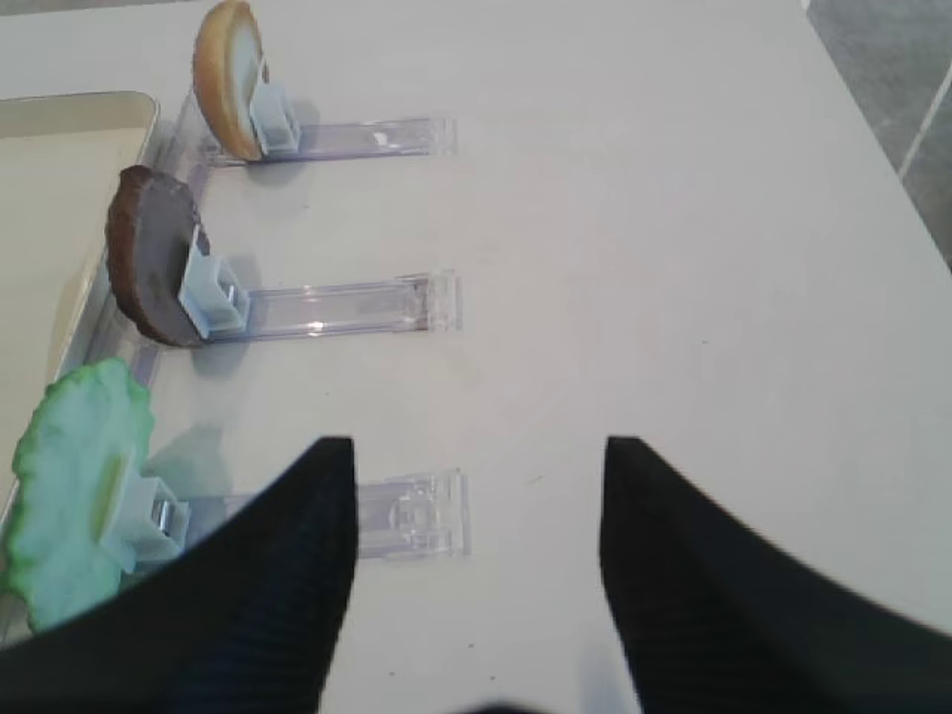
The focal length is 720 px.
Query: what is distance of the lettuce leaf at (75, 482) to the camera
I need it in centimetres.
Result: ~26.8cm
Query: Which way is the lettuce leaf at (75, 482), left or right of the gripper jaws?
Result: left
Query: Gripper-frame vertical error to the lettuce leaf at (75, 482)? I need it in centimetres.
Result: 8.1cm down
